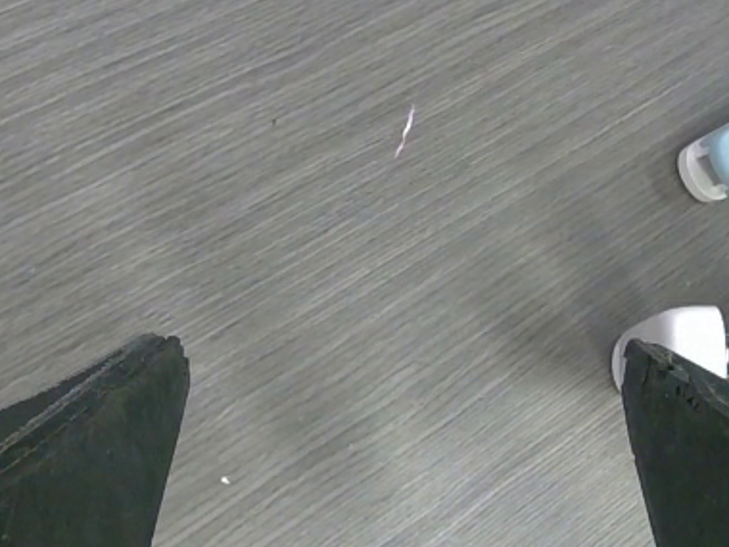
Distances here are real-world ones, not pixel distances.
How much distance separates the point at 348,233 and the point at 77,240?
0.104 metres

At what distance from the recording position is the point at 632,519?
31.3cm

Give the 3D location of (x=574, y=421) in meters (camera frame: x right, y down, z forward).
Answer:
(0.090, 0.063, 0.316)

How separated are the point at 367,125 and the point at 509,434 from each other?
0.143 meters

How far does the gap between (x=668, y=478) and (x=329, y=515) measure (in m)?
0.194

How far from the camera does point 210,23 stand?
315 mm

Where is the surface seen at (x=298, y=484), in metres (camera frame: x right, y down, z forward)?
(-0.025, 0.081, 0.293)

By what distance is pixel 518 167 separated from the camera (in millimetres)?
329

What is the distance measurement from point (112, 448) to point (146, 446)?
0.050 ft

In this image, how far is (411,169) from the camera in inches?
12.62

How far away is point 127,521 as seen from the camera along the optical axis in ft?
0.401

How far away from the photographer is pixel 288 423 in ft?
0.971

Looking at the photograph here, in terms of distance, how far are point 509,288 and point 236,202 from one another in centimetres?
11.9

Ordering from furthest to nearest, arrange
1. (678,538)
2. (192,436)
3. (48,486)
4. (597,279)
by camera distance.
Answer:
1. (597,279)
2. (192,436)
3. (678,538)
4. (48,486)

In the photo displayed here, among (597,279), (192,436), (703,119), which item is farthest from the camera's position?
(703,119)

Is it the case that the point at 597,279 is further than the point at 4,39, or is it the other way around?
the point at 597,279

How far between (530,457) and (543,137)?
140 mm

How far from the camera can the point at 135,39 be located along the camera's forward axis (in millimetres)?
309

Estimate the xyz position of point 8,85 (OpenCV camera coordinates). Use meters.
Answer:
(-0.136, -0.072, 0.298)

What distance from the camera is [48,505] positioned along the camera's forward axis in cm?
9.6

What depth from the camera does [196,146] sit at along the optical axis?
0.306m

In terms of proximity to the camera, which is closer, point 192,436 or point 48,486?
point 48,486
